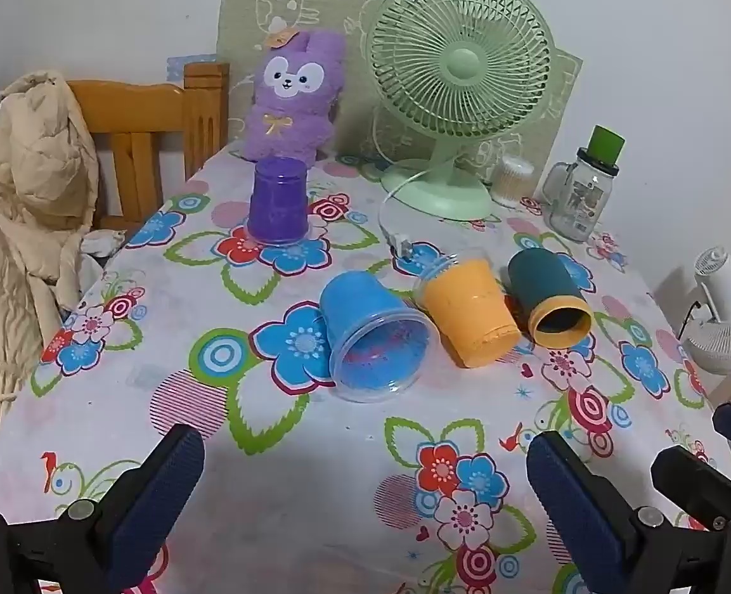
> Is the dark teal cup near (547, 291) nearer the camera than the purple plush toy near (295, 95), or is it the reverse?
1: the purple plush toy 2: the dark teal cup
2
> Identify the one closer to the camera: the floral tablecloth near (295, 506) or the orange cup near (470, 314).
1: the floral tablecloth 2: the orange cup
1
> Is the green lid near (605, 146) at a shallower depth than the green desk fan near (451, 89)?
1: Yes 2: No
2
